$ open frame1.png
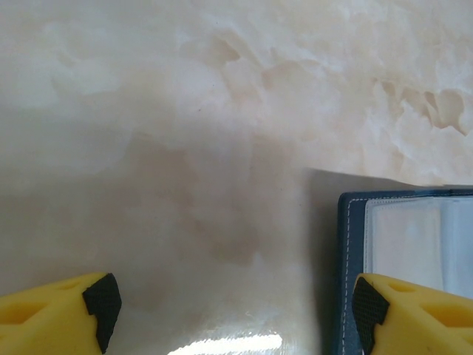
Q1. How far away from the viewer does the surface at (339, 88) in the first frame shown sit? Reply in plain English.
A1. About 0.141 m.

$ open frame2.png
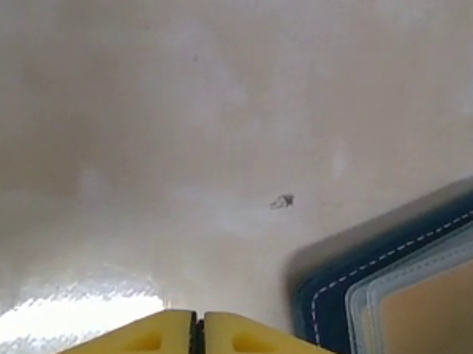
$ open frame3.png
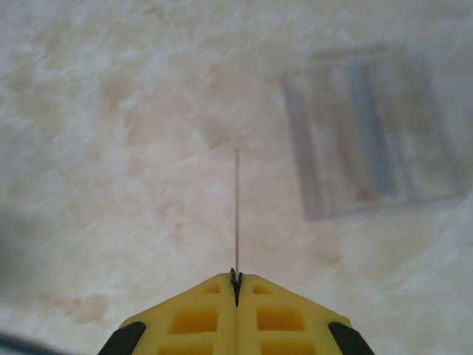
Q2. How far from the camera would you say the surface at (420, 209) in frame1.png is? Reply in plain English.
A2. Its depth is about 0.160 m.

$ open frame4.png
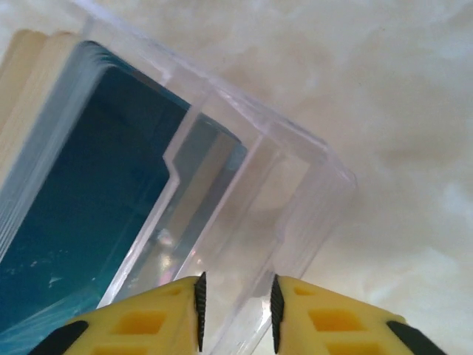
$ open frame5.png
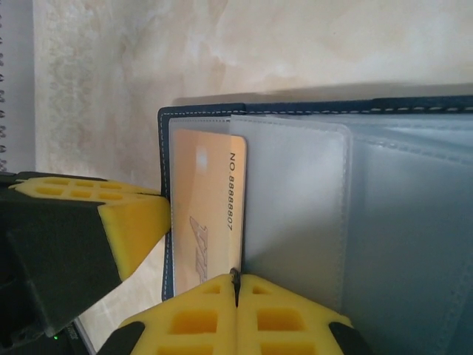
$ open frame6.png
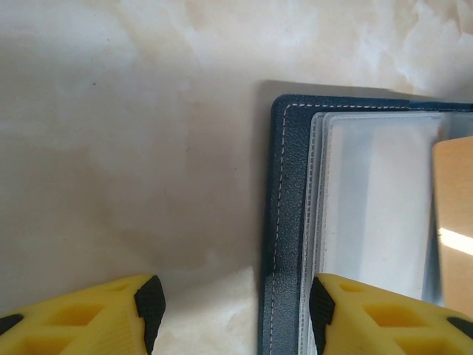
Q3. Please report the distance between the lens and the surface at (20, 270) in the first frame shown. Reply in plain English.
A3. Maybe 0.085 m.

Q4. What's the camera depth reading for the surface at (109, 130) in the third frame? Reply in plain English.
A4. That's 0.299 m.

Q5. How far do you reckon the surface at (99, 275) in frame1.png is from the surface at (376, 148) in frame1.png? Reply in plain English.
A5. roughly 0.139 m

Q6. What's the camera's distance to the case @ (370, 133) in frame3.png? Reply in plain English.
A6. Close to 0.243 m.

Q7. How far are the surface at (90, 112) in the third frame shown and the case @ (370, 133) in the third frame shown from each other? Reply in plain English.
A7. It's about 0.278 m.

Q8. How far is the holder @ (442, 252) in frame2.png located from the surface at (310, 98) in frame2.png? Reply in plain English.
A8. I get 0.051 m.

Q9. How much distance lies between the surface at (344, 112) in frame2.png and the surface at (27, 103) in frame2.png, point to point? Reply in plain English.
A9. Straight line: 0.070 m.

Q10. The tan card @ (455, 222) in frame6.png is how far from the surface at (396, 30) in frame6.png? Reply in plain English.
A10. It comes to 0.085 m.

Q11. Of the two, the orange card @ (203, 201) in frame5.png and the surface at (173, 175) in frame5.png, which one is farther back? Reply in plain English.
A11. The more distant is the surface at (173, 175) in frame5.png.

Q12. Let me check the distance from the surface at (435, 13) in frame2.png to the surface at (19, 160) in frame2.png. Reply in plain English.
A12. Looks like 0.102 m.

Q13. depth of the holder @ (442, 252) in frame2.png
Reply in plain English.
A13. 0.155 m or so.

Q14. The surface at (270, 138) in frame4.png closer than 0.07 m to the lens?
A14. Nope.

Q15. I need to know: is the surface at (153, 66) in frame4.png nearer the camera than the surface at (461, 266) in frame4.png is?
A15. Nope.

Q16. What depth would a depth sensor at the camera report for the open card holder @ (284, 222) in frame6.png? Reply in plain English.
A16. That's 0.103 m.

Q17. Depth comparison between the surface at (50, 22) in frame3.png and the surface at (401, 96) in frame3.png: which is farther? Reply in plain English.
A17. The surface at (50, 22) in frame3.png, I'd say.

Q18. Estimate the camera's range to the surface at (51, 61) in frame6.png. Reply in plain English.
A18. I'd say 0.071 m.

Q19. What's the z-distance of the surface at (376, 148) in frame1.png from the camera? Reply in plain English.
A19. About 0.150 m from the camera.

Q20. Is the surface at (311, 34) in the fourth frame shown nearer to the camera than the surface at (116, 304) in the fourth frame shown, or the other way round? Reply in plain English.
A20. The surface at (116, 304) in the fourth frame shown is in front.

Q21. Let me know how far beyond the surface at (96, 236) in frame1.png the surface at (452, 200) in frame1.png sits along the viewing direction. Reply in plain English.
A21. Roughly 0.078 m.

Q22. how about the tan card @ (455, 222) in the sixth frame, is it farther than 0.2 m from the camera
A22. Nope.

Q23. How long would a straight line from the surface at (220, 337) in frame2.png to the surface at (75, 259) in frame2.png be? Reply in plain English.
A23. It comes to 0.046 m.

